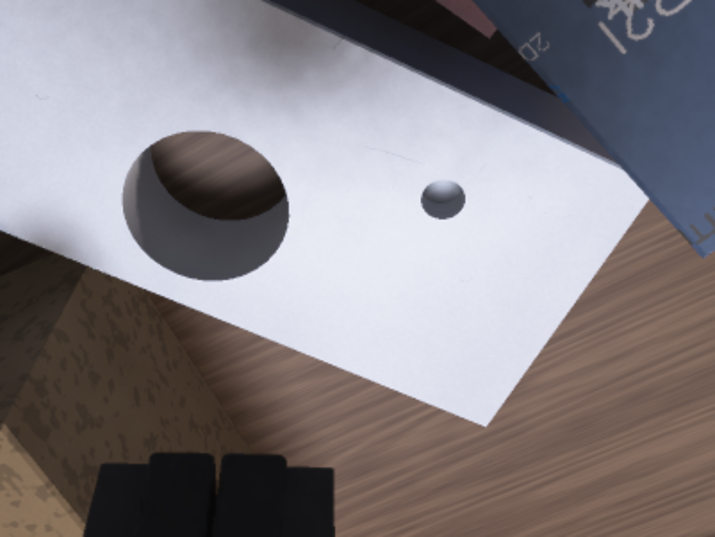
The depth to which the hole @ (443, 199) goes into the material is 0.7 cm.
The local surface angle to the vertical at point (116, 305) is 0°.
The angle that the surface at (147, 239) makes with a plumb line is 1°.
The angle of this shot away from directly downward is 30°.
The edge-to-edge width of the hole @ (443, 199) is 0.8 cm.
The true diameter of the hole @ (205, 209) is 3.3 cm.
